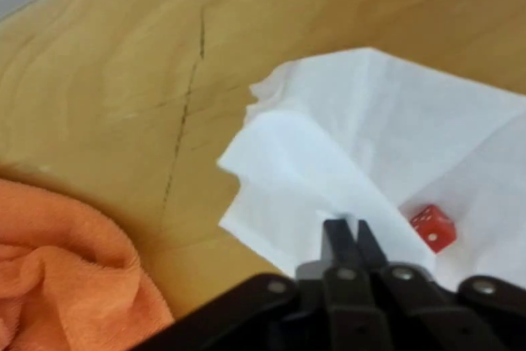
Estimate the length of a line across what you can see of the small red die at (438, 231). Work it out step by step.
Actual size ≈ 1.9 cm
Opposite edges: (421, 211), (449, 244)
Apparent size = √((449 − 421)² + (244 − 211)²) = 43 px
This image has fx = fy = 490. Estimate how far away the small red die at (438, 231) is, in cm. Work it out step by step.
Depth = focal length × actual size / apparent size = 490 × 1.9 / 43 = 21.7 cm
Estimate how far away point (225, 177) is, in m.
0.254
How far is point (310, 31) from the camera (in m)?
0.212
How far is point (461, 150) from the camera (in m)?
0.215
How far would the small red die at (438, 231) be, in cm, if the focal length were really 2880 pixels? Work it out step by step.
Depth = focal length × actual size / apparent size = 2880 × 1.9 / 43 = 127.3 cm
